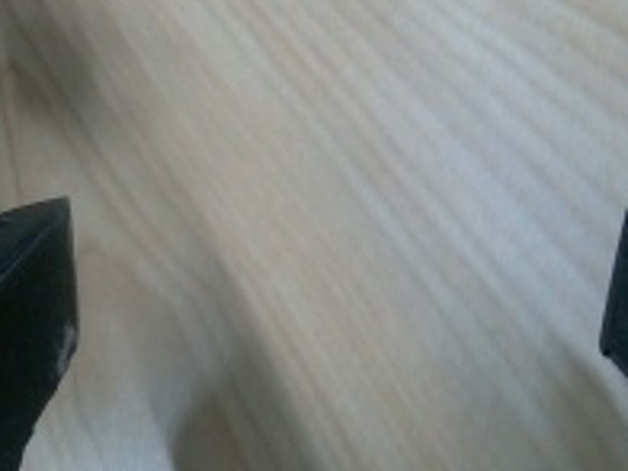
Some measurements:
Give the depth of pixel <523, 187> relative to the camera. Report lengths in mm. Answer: That's 131 mm.
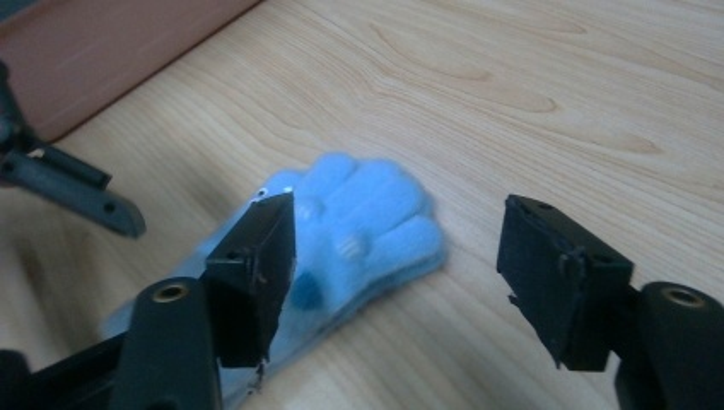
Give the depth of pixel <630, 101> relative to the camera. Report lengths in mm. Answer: That's 189 mm.
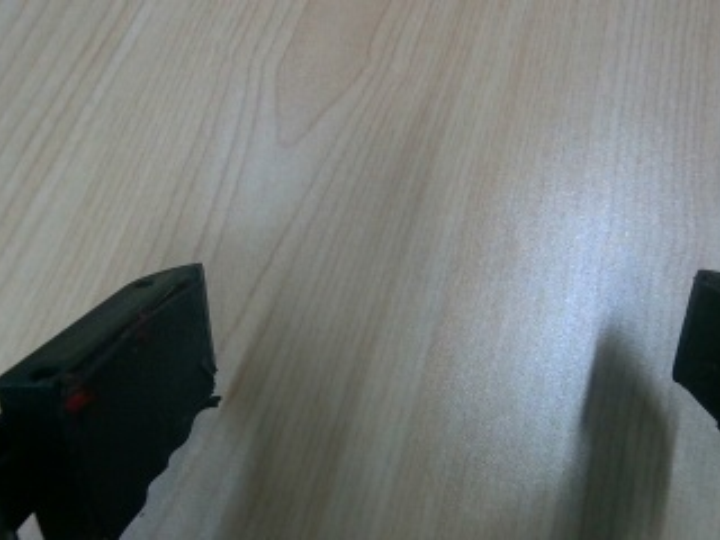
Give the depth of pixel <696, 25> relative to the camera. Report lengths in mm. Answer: That's 131 mm.
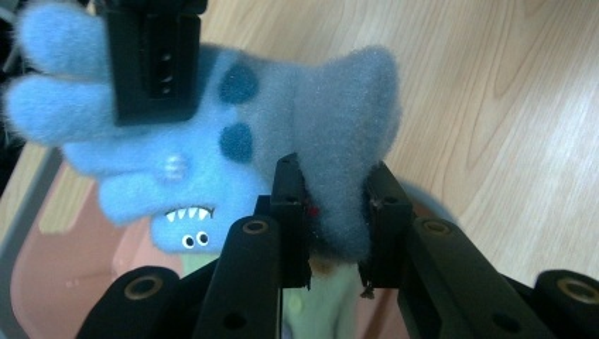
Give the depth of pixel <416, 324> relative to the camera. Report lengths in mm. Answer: That's 65 mm.
